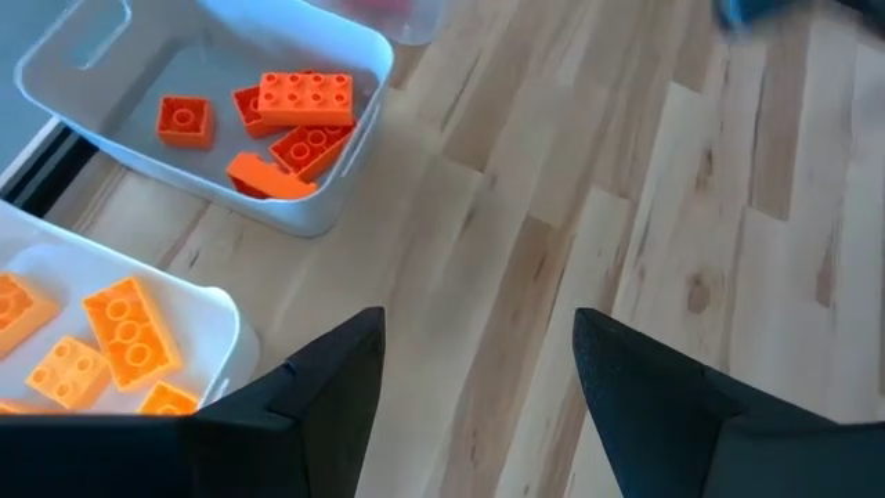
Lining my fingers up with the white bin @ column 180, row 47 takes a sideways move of 0.227 metres left.
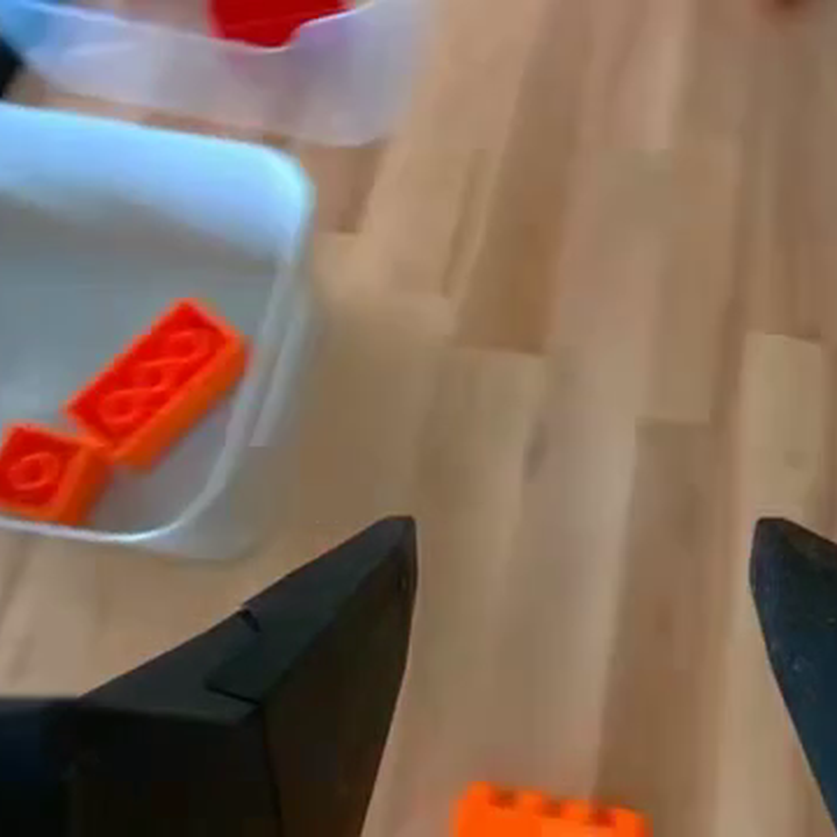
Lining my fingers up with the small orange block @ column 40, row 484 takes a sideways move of 0.186 metres left.
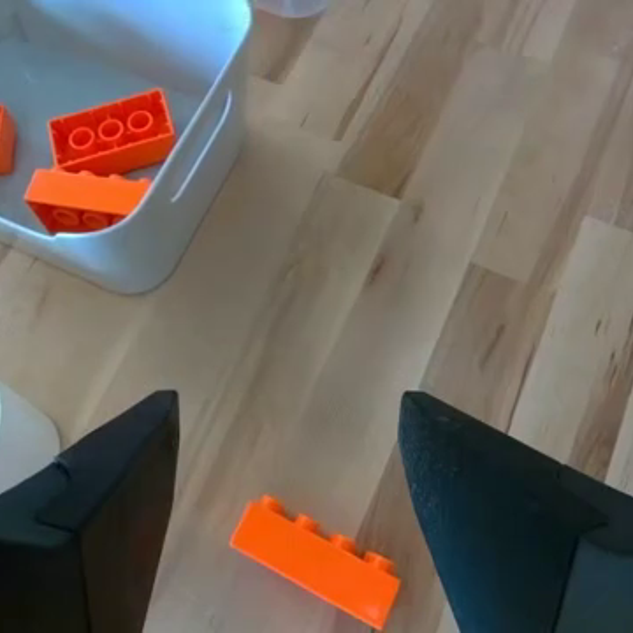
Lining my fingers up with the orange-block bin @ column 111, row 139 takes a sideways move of 0.081 metres left.
